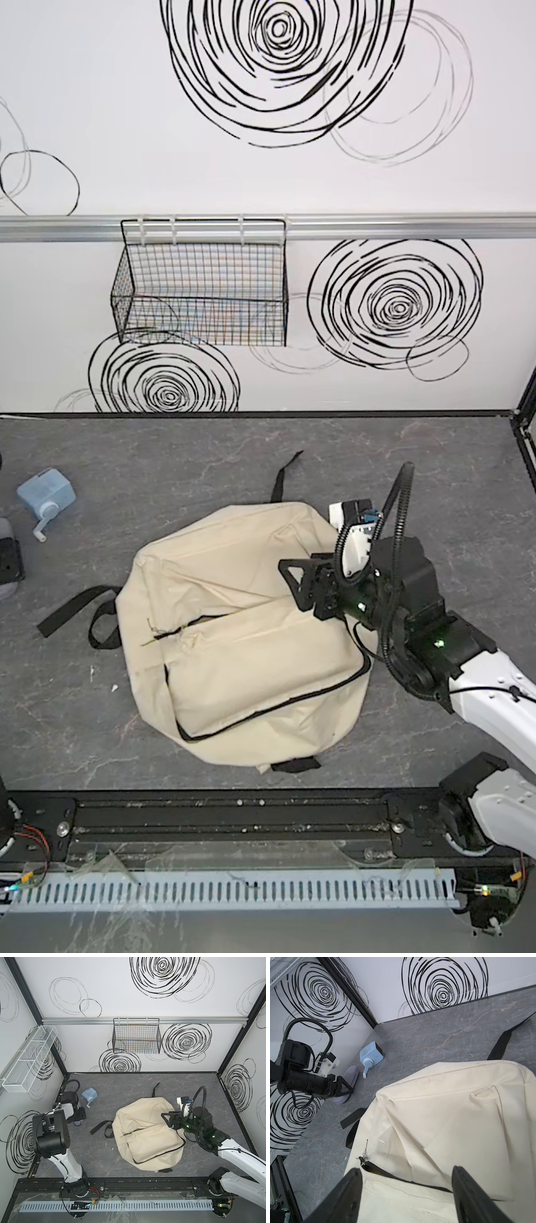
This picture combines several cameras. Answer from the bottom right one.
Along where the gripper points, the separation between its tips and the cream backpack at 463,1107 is 14.5 centimeters.
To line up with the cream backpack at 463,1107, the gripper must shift right.
